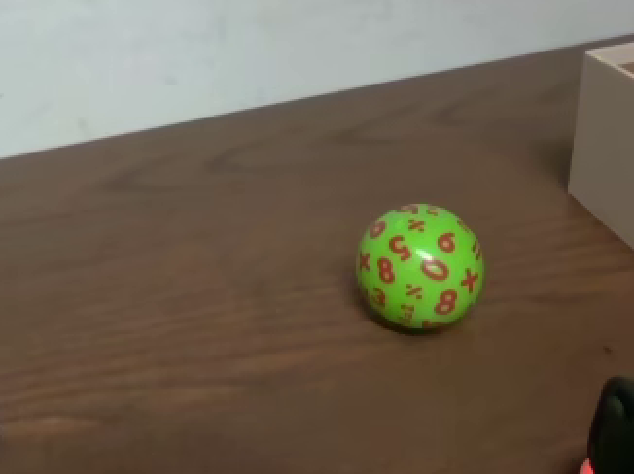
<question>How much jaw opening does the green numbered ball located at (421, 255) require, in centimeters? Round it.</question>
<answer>6cm</answer>
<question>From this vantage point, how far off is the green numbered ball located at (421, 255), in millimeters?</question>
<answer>309mm</answer>
